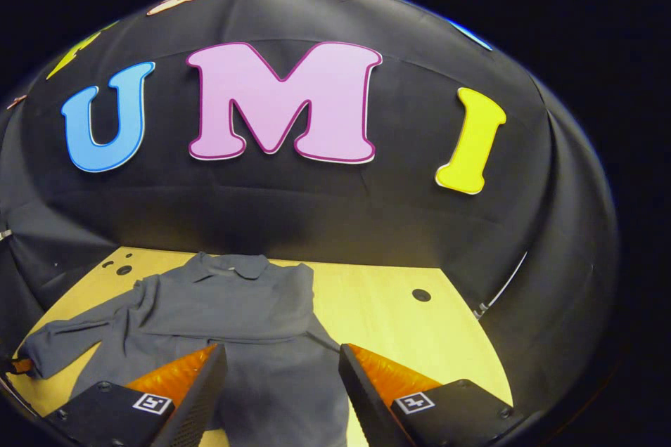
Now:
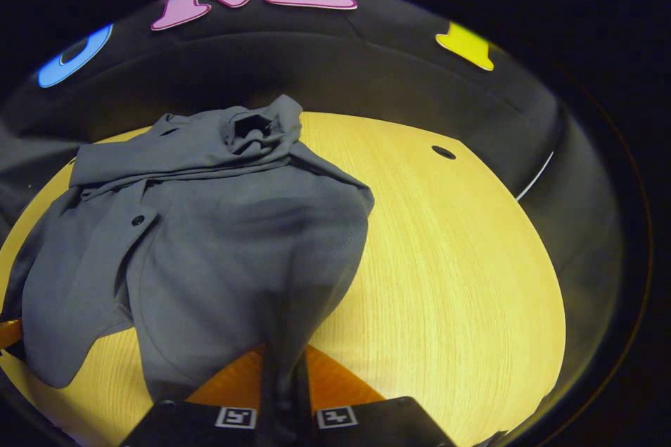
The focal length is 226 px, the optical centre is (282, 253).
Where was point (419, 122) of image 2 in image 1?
[405, 262]
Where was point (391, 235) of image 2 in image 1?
hidden
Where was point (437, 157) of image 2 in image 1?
[414, 304]
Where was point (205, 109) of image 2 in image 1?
[230, 251]
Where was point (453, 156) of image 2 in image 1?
[429, 297]
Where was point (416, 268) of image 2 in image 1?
hidden
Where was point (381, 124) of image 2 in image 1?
[373, 271]
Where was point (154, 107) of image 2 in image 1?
[185, 238]
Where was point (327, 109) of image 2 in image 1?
[331, 260]
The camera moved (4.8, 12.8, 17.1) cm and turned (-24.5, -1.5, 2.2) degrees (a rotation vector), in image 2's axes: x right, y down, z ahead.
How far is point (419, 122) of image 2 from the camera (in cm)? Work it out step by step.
Same point in image 1: (405, 262)
Lens distortion: too large to triangulate
Depth by eye ~ 39.1 cm
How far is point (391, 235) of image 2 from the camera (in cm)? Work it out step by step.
Same point in image 1: hidden, so can't triangulate
Depth by eye ~ 20.7 cm
